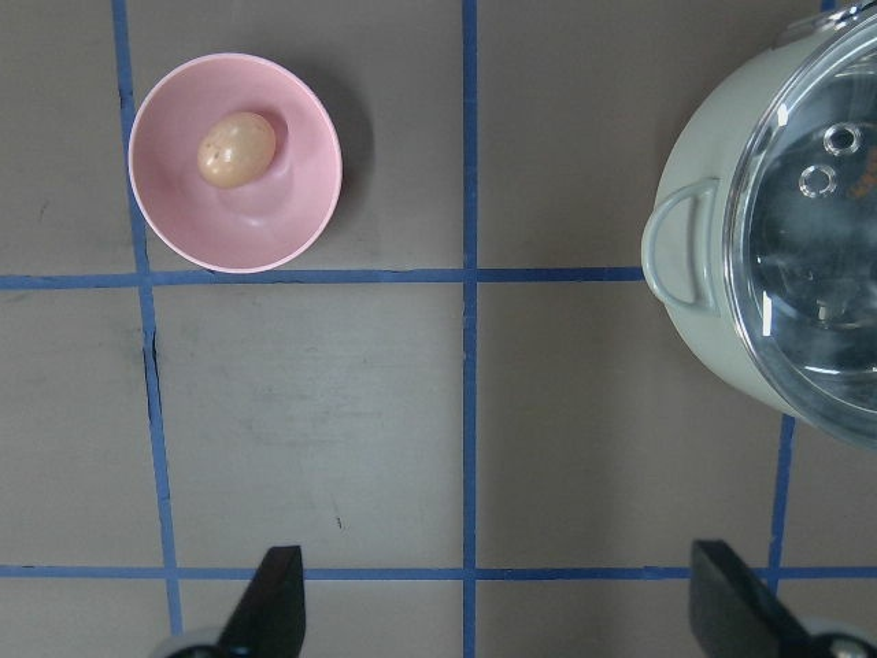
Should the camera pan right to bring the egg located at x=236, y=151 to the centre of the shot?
no
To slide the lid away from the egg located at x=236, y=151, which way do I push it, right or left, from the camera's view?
right
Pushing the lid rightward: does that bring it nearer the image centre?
no
